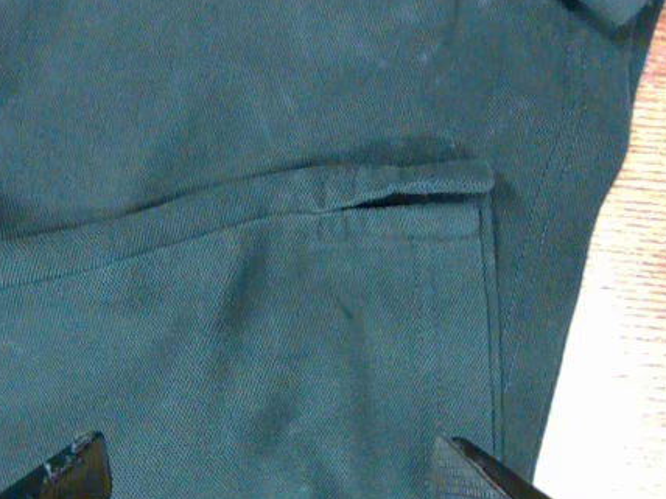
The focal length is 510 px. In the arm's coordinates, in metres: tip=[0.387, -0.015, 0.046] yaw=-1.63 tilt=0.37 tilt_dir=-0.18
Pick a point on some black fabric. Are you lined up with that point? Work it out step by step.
Black fabric: pixel (192, 223)
Where the gripper would land: (275, 378)
Error right in the image ≈ -0.025 m
Error up in the image ≈ 0.047 m
Image right, in the arm's axes = (cos(yaw), sin(yaw)) = (cos(-1.63), sin(-1.63)) = (-0.059, -0.998)
Image up, in the arm's axes = (-sin(yaw), cos(yaw)) = (0.998, -0.059)
Move = error right · image right + error up · image up = -0.025 · (-0.059, -0.998) + 0.047 · (0.998, -0.059) = (0.048, 0.022) m
Goal = tip + move = (0.387, -0.015) + (0.048, 0.022) = (0.435, 0.007) m
Length of the move = √(0.048² + 0.022²) = 0.053 m
Lined up (within 0.02 m)? 0.053 ≥ 0.02, so no
